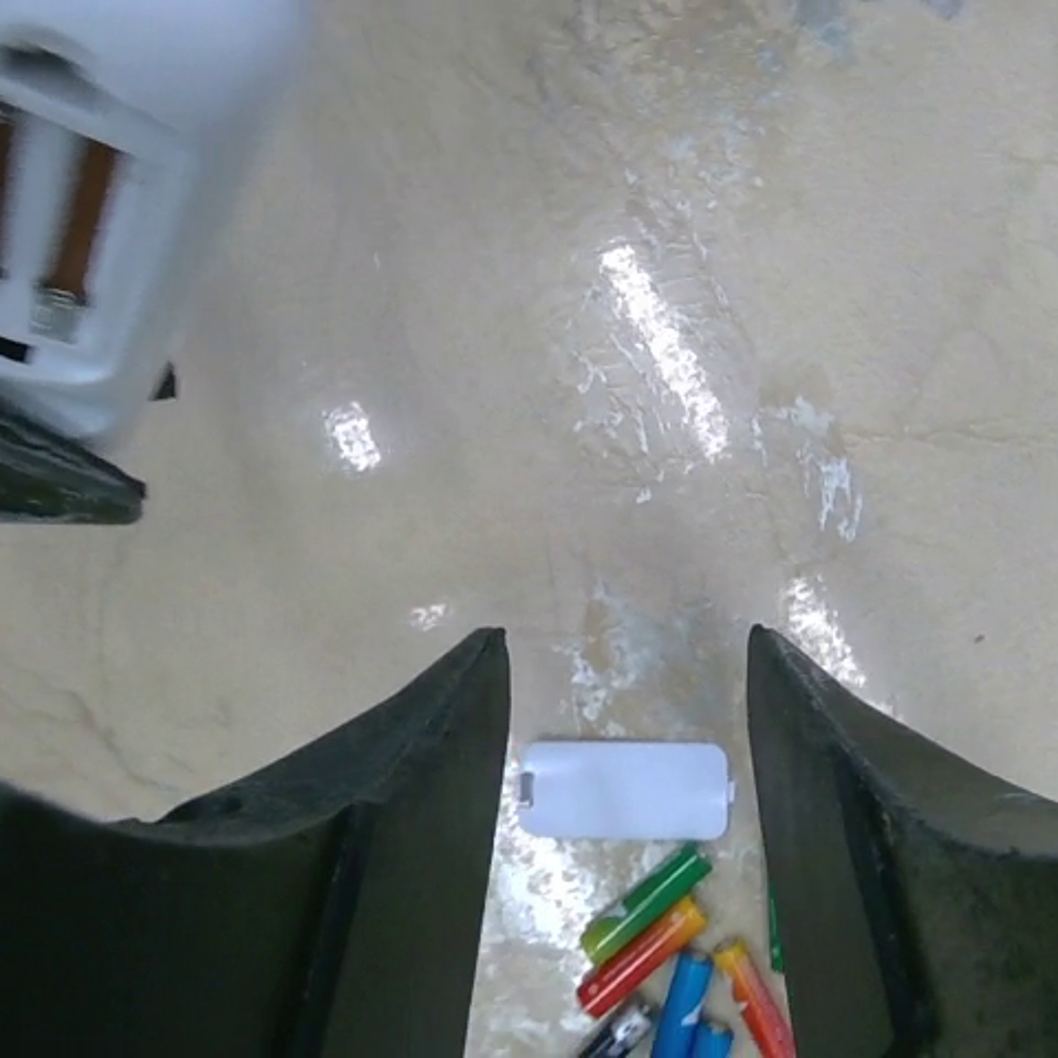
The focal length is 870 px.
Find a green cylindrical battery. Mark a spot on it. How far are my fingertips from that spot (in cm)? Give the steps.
Where the fingertips would meet: at (626, 646), depth ~ 14.9 cm
Green cylindrical battery: at (673, 880), depth ~ 24.2 cm
Forward = object depth - fingertip depth = 24.2 - 14.9 = 9.3 cm
Right of the fingertips ~ 1.2 cm
Down from the fingertips ~ 7.7 cm
Straight-line distance = sqrt(forward**2 + right**2 + down**2) = sqrt(9.3**2 + 1.2**2 + 7.7**2) = 12.1 cm
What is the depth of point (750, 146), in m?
0.275
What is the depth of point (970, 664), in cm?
24.8
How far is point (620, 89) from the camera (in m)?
0.283
